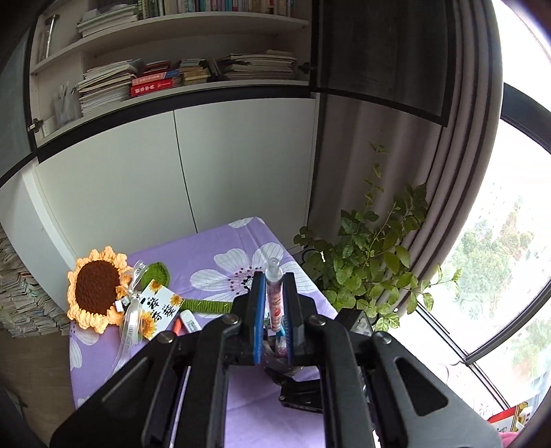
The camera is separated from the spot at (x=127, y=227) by 59.9 cm.
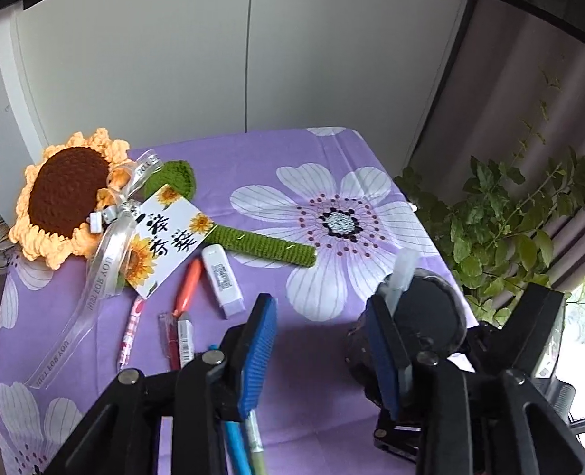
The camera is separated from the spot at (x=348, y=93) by 64.8 cm.
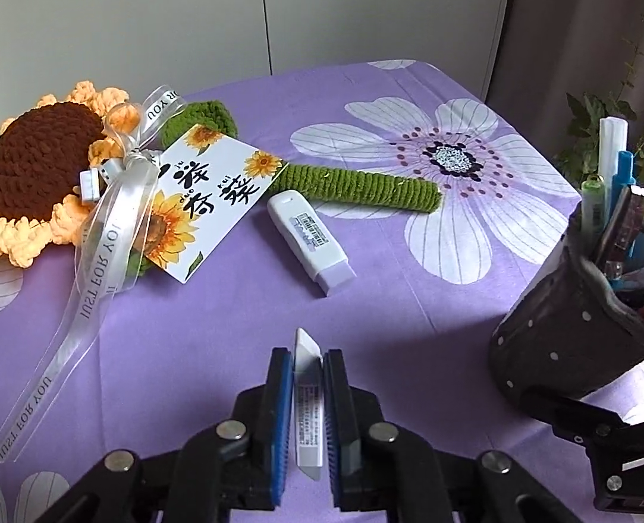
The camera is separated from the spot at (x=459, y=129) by 32.1 cm.
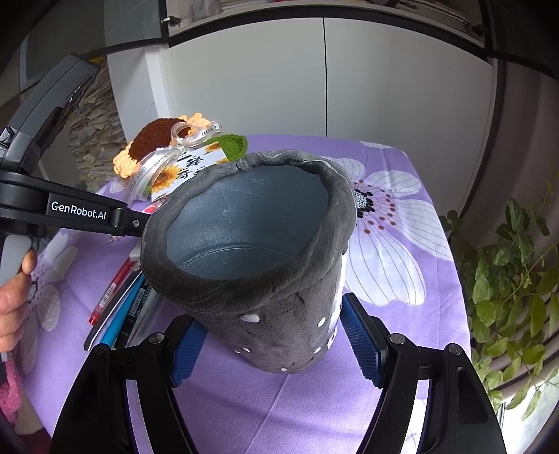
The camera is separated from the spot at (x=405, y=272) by 15.5 cm.
